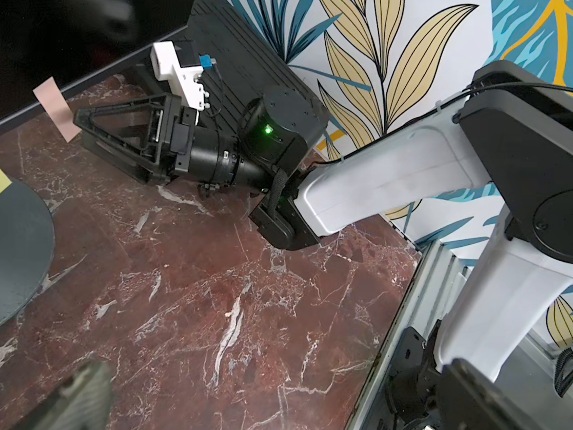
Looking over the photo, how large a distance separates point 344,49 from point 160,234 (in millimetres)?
447

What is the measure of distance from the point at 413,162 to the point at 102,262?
37.3cm

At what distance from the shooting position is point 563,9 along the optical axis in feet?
1.424

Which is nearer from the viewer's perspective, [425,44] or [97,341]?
[97,341]

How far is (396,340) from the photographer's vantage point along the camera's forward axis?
55.7 centimetres

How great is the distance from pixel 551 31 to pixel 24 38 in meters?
0.596

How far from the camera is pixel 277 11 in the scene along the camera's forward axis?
2.156ft

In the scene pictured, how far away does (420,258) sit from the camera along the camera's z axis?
0.691m

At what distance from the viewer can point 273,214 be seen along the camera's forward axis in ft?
1.210

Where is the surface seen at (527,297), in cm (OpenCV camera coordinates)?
(19.2, 6.0, 29.1)

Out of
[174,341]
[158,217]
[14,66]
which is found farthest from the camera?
[158,217]

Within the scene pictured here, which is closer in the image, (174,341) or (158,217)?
(174,341)

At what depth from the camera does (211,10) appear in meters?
0.638

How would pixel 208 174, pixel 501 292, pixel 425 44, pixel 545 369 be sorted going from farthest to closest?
1. pixel 545 369
2. pixel 425 44
3. pixel 208 174
4. pixel 501 292

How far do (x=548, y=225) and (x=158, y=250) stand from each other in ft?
1.361

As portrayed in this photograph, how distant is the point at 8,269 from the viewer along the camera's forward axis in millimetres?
367

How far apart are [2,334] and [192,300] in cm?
19.5

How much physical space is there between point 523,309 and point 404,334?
0.285 metres

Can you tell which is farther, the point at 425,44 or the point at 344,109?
the point at 344,109

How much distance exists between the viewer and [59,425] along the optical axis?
0.076 m

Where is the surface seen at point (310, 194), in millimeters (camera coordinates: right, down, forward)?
(23, -21, 346)

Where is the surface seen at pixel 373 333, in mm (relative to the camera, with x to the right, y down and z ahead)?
(132, 167, 555)

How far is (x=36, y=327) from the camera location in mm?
368
